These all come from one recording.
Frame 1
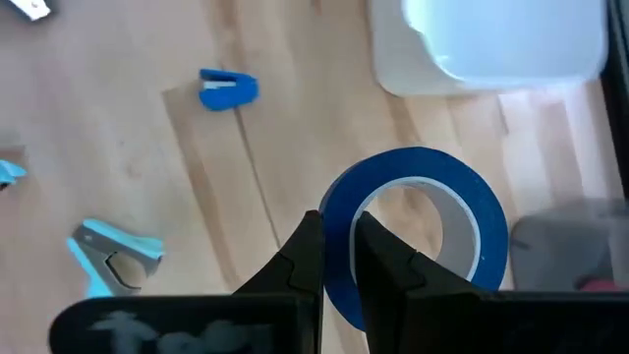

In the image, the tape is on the right.
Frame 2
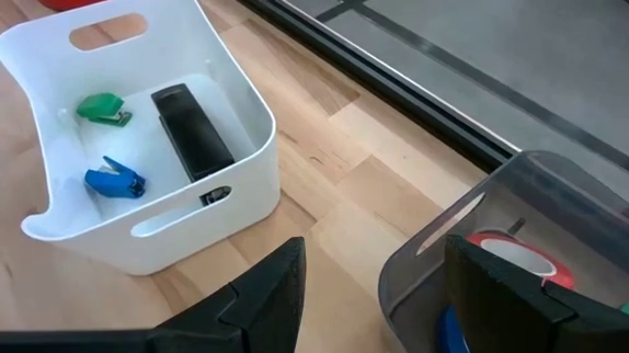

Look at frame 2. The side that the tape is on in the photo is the right.
